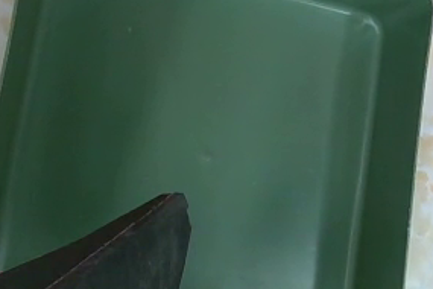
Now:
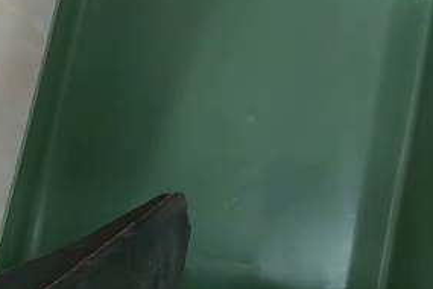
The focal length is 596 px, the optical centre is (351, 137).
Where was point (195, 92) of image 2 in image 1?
[150, 136]
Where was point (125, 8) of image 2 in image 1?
[78, 58]
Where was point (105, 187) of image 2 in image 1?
[64, 235]
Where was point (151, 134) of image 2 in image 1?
[108, 180]
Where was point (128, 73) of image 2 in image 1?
[83, 122]
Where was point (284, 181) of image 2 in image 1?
[243, 219]
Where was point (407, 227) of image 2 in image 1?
[366, 257]
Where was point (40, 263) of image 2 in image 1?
on the gripper
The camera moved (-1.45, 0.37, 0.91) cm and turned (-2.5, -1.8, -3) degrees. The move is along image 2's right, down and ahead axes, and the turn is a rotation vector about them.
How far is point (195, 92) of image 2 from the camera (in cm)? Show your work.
Match in image 1: (150, 136)
Lens distortion: small
Without the rotation = (150, 136) rotated by (2.5, 1.8, 3) degrees = (171, 100)
Shift in x = 171 − 195 = -24 px
Pixels from centre = 171 − 351 = -180 px
Depth = (focal length × move right − pixels from centre × move ahead) ÷ shift = (596 × (-1.45) − (-180) × 0.91) ÷ (-24) = (-864.2 − (-163.8)) ÷ (-24) = -700.4 ÷ (-24) = 29.2 cm
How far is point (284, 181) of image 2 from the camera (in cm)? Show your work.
Match in image 1: (243, 219)
Lens distortion: small
Without the rotation = (243, 219) rotated by (2.5, 1.8, 3) degrees = (259, 187)
Shift in x = 259 − 284 = -25 px
Pixels from centre = 259 − 351 = -92 px
Depth = (focal length × move right − pixels from centre × move ahead) ÷ shift = (596 × (-1.45) − (-92) × 0.91) ÷ (-25) = (-864.2 − (-83.72)) ÷ (-25) = -780.48 ÷ (-25) = 31.2 cm
